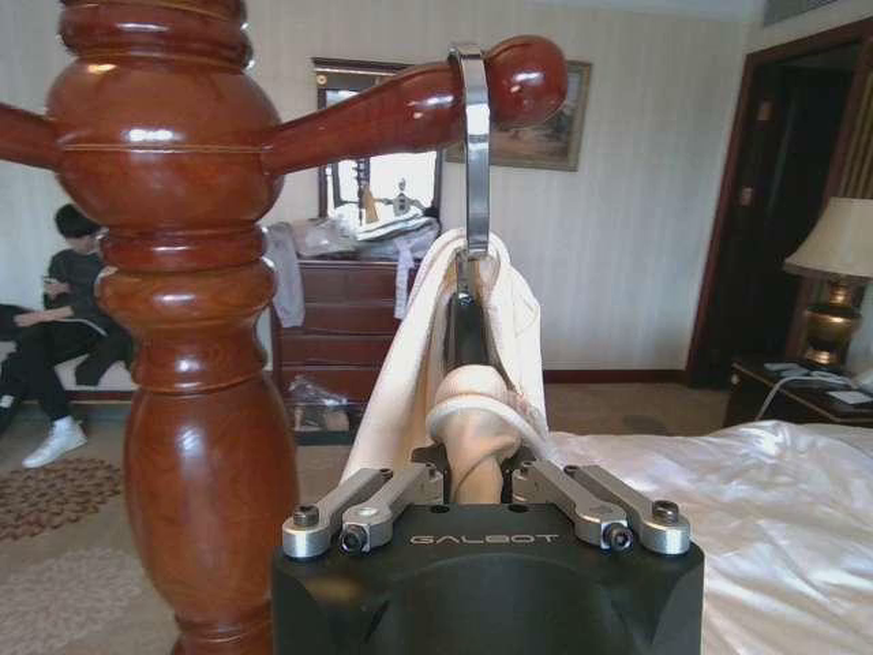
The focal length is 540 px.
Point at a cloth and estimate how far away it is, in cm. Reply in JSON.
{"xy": [289, 307], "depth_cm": 276.8}
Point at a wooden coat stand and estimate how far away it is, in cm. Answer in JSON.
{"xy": [171, 149], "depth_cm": 18.9}
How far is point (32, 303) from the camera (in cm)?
308.5
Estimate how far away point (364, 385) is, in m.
2.980
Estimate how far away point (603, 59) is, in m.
3.130
